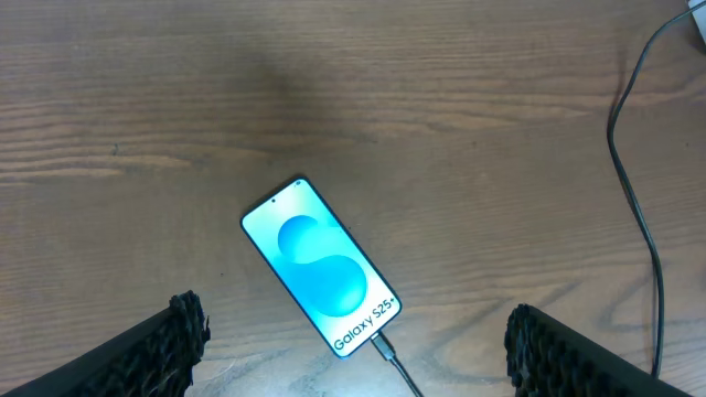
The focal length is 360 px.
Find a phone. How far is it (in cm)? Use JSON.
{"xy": [337, 286], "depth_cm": 32.0}
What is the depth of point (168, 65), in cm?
35.5
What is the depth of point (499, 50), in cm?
41.7
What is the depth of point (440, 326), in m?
0.337
